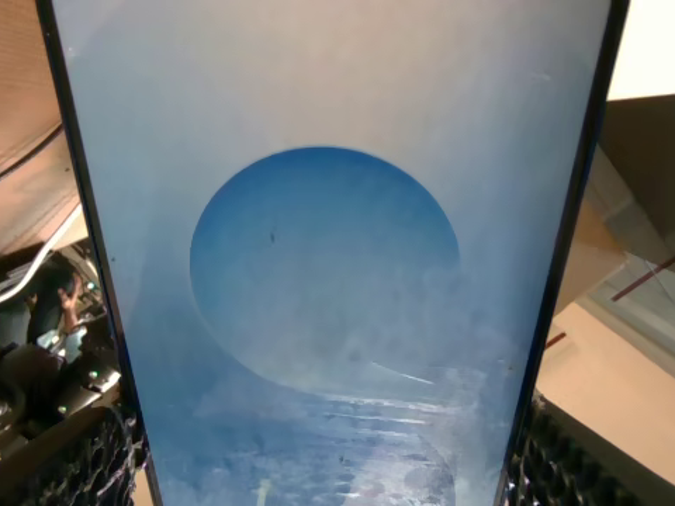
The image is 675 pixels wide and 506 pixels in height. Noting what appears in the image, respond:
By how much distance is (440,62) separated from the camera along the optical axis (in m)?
0.07

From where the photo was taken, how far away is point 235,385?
3.41 inches

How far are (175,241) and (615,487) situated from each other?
0.08m

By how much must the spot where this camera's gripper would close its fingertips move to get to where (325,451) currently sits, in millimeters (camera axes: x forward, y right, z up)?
(-3, 0, -7)

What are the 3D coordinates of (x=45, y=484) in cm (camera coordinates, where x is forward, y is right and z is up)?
(6.7, -4.4, -3.5)

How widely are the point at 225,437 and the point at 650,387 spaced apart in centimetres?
297.0

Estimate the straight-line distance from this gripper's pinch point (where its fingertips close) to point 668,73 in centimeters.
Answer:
56.9

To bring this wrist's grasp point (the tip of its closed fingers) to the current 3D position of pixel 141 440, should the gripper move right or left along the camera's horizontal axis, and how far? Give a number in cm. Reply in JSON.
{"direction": "left", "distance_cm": 3.8}

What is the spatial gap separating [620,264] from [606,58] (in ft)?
3.51

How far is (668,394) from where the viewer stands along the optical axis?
2.37 metres

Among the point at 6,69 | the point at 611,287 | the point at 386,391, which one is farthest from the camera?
the point at 611,287

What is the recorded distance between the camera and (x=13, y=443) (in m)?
0.46

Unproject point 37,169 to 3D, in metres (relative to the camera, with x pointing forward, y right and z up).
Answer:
(0.414, -0.277, 0.077)

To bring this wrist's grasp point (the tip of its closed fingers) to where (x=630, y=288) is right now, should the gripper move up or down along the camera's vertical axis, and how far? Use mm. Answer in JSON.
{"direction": "down", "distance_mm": 191}

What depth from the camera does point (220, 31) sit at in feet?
0.21

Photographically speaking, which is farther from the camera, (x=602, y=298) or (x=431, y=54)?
(x=602, y=298)

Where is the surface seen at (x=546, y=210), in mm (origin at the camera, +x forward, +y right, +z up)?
(73, 33, 7)

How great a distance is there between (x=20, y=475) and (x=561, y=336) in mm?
3256

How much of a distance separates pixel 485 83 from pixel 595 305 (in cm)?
336.0

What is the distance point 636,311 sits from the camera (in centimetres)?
275.1

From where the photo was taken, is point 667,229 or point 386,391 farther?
point 667,229

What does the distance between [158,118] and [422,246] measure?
0.05m

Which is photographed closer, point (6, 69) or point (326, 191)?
point (326, 191)

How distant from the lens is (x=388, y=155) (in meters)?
0.07

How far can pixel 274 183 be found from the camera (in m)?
0.07

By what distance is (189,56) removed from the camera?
65 millimetres

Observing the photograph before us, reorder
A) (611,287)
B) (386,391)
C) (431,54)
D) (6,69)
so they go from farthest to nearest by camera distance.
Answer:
(611,287)
(6,69)
(386,391)
(431,54)
